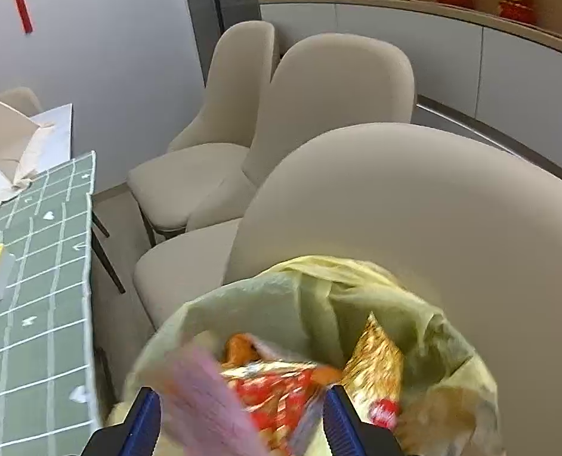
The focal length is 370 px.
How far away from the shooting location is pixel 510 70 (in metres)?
0.47

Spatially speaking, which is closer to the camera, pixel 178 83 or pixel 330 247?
pixel 330 247

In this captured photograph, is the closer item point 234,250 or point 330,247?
point 330,247

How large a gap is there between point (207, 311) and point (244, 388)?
0.06 metres

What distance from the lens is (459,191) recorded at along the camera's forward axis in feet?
0.71

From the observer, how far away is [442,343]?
0.22 meters

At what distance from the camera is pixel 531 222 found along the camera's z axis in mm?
189

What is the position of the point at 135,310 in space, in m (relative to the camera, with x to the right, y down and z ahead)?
(-0.535, 0.293, 1.252)

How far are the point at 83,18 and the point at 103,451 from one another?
202.4cm

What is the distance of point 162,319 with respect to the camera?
0.70 meters

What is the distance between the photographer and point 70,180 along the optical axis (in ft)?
1.58

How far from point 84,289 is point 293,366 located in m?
0.19

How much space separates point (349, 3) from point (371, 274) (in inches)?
29.71

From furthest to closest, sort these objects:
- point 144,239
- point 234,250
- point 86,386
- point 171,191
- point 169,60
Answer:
point 169,60 → point 144,239 → point 171,191 → point 234,250 → point 86,386

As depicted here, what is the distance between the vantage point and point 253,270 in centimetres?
29.9

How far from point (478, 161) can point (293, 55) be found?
2.054 feet

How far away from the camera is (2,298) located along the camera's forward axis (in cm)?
28.8

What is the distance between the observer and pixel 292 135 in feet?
2.55

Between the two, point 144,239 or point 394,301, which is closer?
point 394,301

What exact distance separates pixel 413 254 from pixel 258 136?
69.3 cm

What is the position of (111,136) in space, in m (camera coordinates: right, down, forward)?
(-0.909, -0.543, 1.855)

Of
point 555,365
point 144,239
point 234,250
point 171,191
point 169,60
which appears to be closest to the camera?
point 555,365

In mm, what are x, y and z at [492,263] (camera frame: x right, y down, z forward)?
(134, 16, 206)
